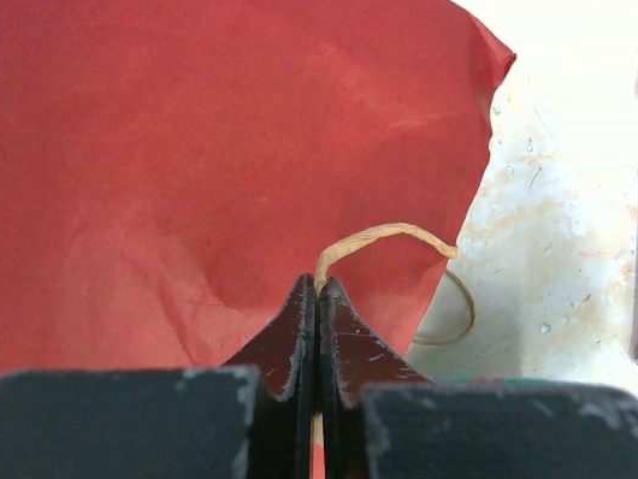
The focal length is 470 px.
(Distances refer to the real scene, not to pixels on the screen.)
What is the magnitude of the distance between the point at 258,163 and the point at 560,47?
0.849ft

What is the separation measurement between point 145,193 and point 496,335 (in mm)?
284

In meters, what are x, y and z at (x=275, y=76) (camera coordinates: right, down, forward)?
(-0.031, -0.116, 0.330)

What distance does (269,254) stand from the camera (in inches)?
12.86

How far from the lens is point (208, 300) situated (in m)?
0.318

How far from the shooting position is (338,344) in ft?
0.318

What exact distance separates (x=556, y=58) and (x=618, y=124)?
0.074 meters

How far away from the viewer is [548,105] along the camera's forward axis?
0.369m

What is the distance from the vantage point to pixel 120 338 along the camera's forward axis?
30.6cm

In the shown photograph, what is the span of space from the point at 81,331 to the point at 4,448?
305mm

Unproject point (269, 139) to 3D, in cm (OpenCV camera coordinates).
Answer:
(-3.5, -7.1, 32.8)

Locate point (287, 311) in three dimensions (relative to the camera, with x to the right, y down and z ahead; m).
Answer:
(-0.008, 0.018, 0.119)

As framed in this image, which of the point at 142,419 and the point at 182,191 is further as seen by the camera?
the point at 182,191

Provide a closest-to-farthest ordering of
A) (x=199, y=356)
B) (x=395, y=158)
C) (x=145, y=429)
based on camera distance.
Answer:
(x=145, y=429)
(x=199, y=356)
(x=395, y=158)

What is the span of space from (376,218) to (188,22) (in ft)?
0.630

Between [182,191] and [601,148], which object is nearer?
[182,191]

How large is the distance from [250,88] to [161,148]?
7.5cm

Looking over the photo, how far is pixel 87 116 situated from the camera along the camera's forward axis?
310mm

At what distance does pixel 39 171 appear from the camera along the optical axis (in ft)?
0.986

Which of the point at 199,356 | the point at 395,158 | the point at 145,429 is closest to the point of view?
the point at 145,429

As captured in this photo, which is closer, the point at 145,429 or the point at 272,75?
the point at 145,429

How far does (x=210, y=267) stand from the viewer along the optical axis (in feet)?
1.047

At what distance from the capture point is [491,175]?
1.203 feet
